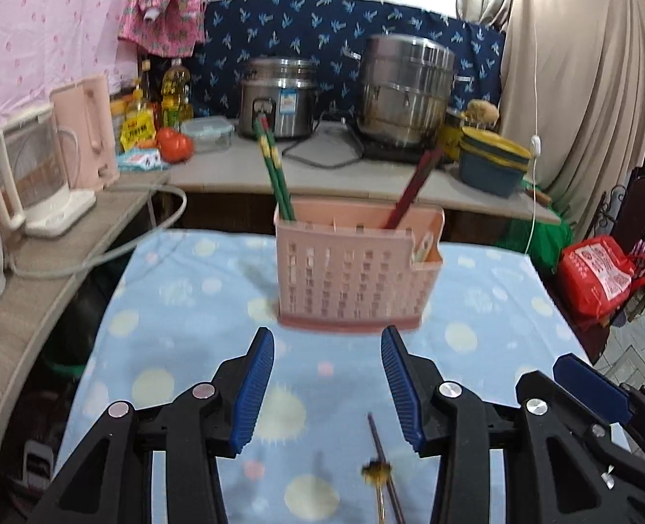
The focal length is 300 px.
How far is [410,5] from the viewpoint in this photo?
33.51 inches

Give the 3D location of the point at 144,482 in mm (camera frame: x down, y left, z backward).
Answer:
(60, 48, -54)

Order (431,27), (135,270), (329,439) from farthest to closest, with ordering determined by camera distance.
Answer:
1. (431,27)
2. (135,270)
3. (329,439)

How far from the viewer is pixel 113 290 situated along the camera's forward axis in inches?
22.56

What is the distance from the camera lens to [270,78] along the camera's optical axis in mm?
738

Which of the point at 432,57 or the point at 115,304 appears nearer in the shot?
the point at 115,304

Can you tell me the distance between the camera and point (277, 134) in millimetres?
834

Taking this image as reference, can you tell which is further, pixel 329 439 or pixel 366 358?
pixel 366 358

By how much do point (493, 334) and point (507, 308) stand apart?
0.239 feet

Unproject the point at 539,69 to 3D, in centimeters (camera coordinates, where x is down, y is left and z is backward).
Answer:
(-72.1, -81.9, -73.3)

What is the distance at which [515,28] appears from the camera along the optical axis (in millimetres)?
657

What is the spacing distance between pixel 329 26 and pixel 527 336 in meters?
1.11

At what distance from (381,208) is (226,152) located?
0.61 m

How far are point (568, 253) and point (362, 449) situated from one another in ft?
3.37

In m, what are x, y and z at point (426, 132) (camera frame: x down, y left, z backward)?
(-0.373, -0.299, -0.775)

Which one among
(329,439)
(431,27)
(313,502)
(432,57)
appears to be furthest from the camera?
(431,27)

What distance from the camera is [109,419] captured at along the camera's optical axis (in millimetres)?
59

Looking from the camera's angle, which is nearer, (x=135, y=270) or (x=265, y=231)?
(x=135, y=270)

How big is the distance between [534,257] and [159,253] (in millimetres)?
1066

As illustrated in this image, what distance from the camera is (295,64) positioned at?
733 millimetres

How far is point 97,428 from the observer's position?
0.06 meters

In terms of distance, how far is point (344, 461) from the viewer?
23.6 centimetres

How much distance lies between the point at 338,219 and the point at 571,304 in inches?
38.04
